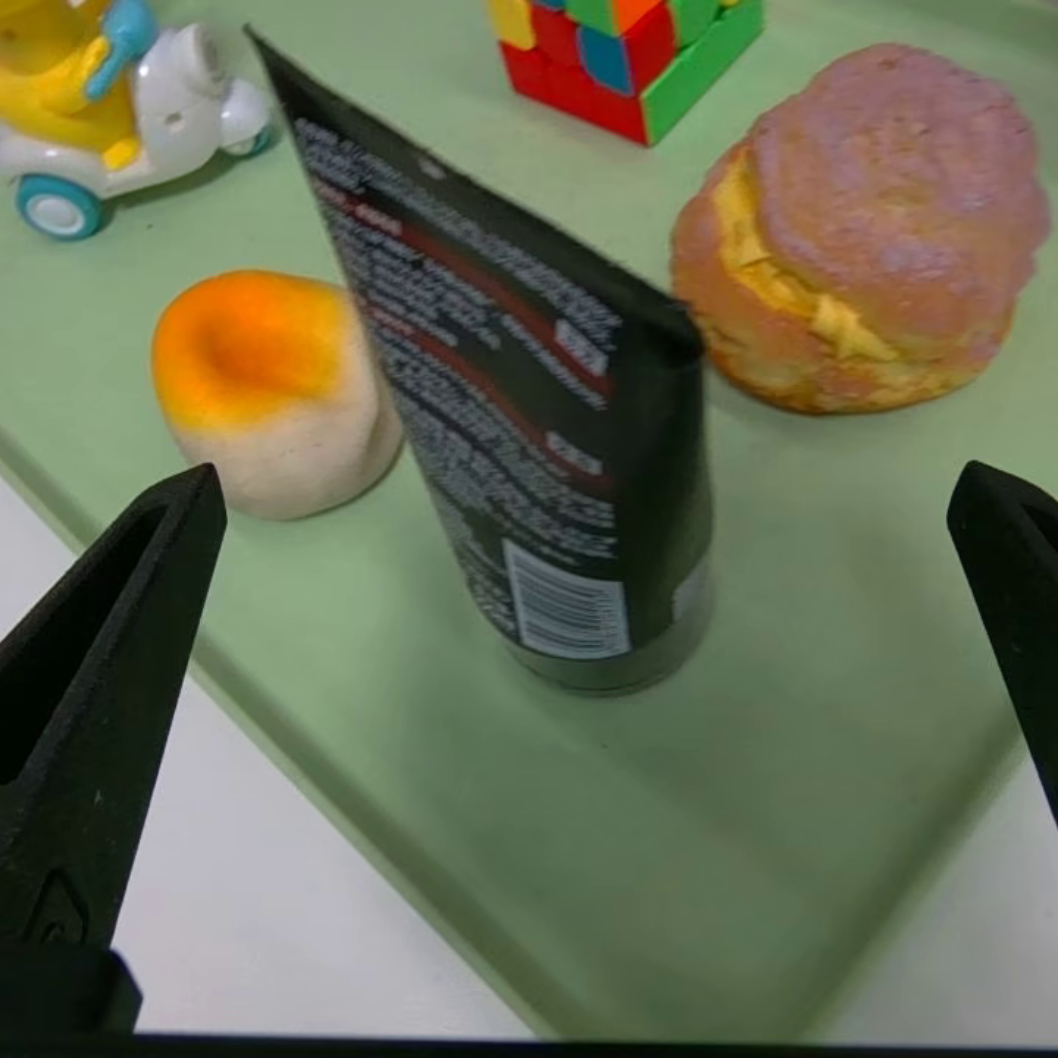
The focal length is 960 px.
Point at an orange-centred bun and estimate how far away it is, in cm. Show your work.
Position in the image: (266, 390)
Opposite edges: (221, 274), (321, 512)
Size in pixels = sqrt((321 - 221)**2 + (512 - 274)**2) = 258 px
Actual size ~ 6.2 cm
Distance from the camera = focal length * actual size / size in pixels = 960 * 6.2 / 258 = 23.1 cm
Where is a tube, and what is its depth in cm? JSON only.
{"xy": [538, 441], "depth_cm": 12.3}
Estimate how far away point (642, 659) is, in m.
0.182
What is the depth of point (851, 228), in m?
0.181
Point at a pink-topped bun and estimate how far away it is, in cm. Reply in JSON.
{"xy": [860, 237], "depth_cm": 18.1}
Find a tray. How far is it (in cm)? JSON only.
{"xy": [729, 823], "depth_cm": 18.7}
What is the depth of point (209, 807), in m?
0.217
